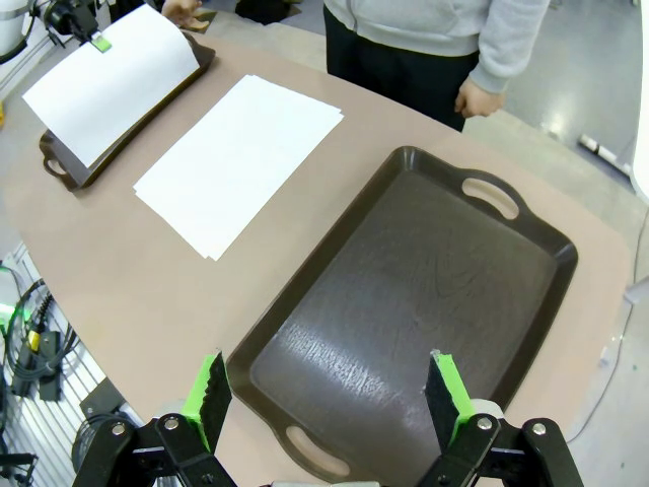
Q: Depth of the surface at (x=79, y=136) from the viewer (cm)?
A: 51.4 centimeters
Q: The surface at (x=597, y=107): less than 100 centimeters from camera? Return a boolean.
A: False
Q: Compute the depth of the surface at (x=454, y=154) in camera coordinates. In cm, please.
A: 49.8 centimeters
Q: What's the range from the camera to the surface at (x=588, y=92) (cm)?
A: 165.5 centimeters
